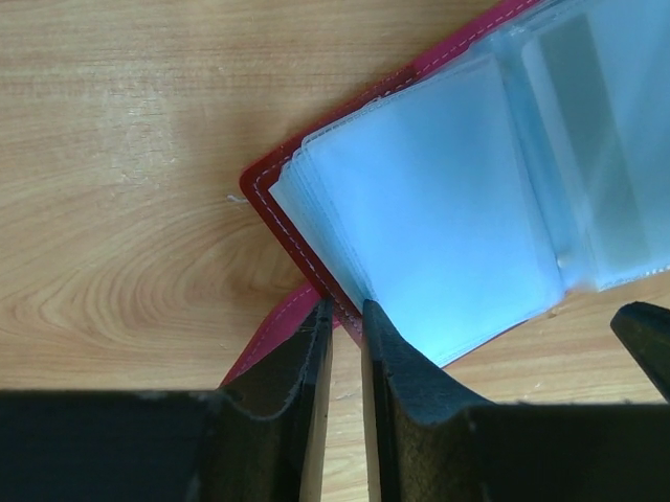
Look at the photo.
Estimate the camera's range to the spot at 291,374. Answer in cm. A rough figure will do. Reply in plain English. Looking through the camera, the spot at 291,374 is about 8 cm away.
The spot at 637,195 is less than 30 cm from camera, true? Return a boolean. true
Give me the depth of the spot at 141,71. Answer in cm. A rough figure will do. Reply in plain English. The photo places the spot at 141,71 at a depth of 11 cm.
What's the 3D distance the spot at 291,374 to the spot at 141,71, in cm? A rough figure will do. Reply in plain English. The spot at 291,374 and the spot at 141,71 sit about 8 cm from each other.
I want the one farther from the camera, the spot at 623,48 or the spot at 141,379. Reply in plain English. Measured from the camera, the farther of the spot at 623,48 and the spot at 141,379 is the spot at 141,379.
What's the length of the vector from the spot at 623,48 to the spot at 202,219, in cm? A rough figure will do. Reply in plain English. The spot at 623,48 and the spot at 202,219 sit about 13 cm from each other.
